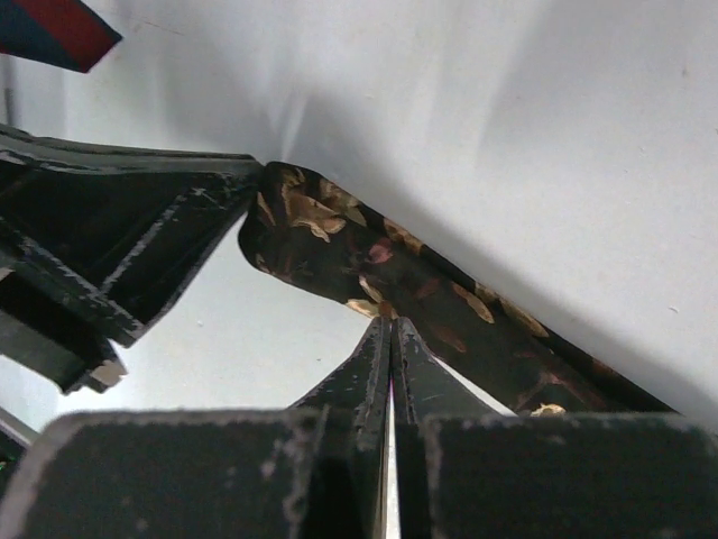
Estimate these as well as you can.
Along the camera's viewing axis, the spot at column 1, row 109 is 0.272 m out.
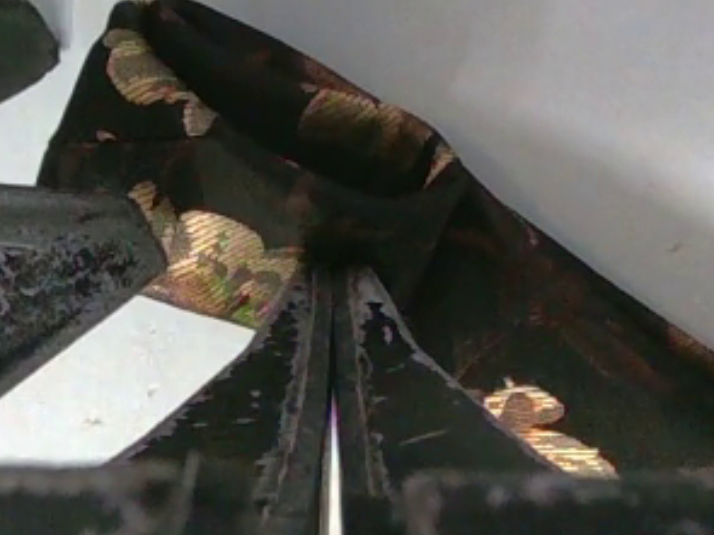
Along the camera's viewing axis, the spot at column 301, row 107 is 0.142 m out.
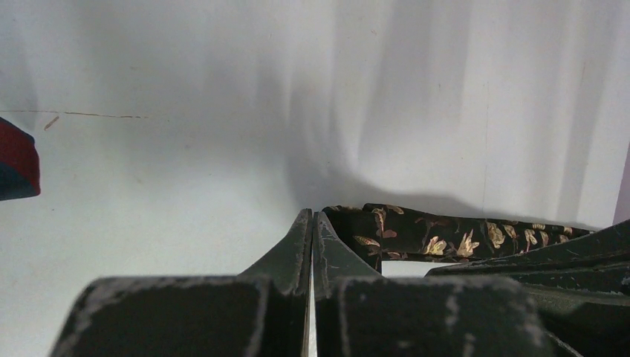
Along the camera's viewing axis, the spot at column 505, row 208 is 0.317 m out.
